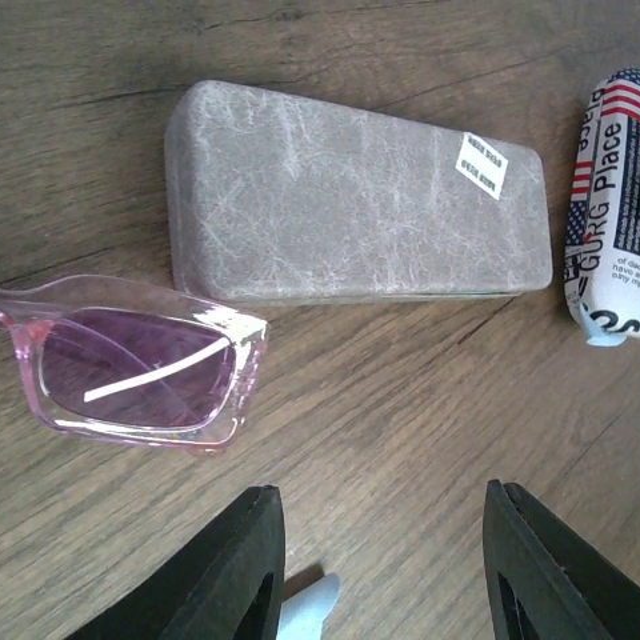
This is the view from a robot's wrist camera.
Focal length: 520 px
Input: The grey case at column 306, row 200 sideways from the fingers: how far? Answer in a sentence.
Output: The TCP must translate sideways to align with the grey case at column 306, row 200, by 1.0 inches to the left.
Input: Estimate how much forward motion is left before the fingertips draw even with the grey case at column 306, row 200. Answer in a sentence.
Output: Only counting the approach direction, the grey case at column 306, row 200 is forward of the fingertip plane by 3.8 inches.
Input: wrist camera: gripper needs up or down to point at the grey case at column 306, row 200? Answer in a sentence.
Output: In the wrist camera frame, the gripper points at the grey case at column 306, row 200 by going up.
